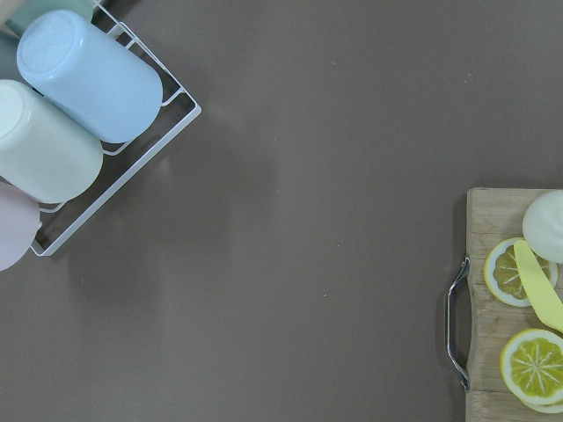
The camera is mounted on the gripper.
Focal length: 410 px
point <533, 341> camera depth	33.2 cm
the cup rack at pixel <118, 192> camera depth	43.5 cm
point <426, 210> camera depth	38.6 cm
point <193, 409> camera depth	40.1 cm
